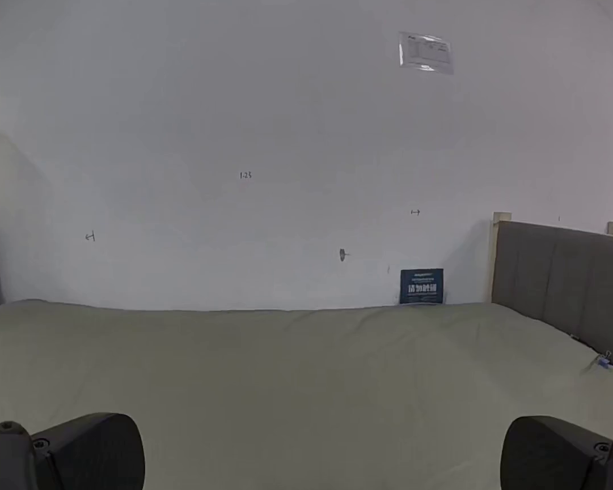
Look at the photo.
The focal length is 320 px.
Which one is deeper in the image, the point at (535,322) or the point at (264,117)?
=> the point at (264,117)
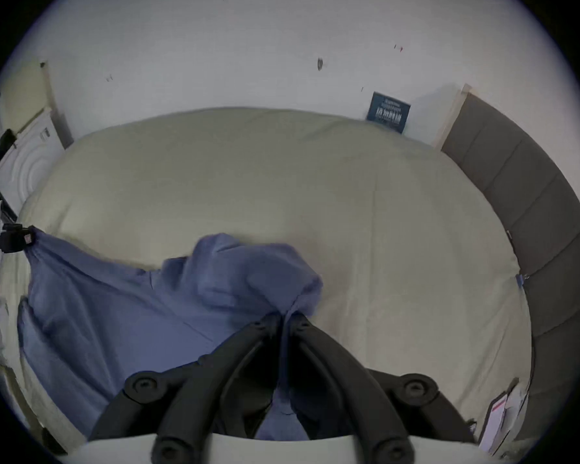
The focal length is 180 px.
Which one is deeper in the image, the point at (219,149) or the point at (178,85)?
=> the point at (178,85)
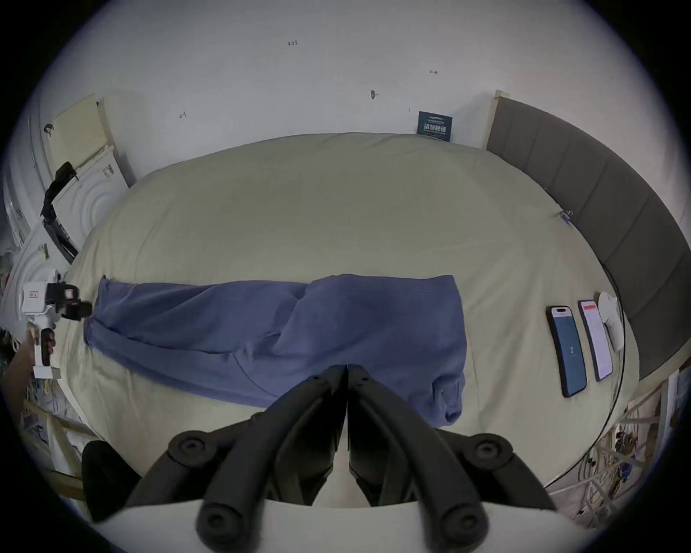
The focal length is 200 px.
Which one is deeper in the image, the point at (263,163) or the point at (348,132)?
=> the point at (348,132)
